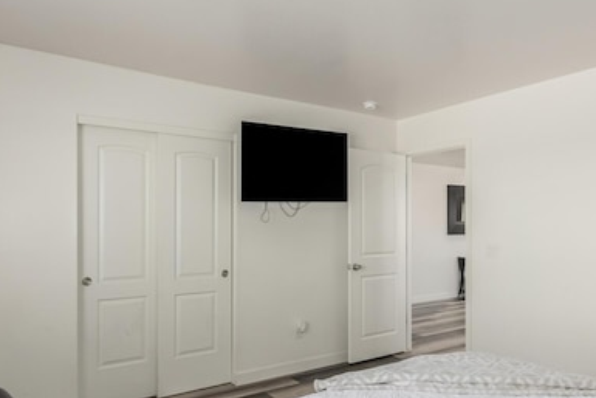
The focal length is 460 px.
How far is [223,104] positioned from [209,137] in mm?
298

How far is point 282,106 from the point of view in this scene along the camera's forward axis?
4117mm

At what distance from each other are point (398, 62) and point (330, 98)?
0.98 meters

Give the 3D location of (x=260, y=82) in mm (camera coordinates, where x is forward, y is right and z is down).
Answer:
(3665, -278, -881)

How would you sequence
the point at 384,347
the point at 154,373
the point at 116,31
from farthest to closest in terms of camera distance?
the point at 384,347 → the point at 154,373 → the point at 116,31

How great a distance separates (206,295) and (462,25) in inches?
104

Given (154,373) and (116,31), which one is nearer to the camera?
(116,31)

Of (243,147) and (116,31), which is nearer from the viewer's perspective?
(116,31)

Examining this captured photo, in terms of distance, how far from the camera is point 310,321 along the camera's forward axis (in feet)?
13.8

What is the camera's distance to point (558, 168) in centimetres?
338

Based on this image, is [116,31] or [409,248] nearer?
[116,31]

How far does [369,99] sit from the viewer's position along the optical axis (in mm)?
4076

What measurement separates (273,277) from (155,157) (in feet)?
4.54

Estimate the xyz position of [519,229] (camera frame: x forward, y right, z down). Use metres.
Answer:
(3.62, 1.77, 0.25)

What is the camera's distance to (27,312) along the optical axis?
2987mm

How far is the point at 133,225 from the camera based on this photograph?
347cm

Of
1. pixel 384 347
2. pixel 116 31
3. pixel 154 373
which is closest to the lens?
pixel 116 31

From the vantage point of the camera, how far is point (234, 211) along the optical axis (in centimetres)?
385

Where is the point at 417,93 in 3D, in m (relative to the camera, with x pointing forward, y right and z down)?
(3.86, 0.99, -0.85)

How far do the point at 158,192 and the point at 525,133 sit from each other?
2873mm

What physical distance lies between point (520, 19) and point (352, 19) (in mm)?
893

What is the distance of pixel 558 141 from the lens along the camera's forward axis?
11.2 feet

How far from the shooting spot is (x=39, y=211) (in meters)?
3.07
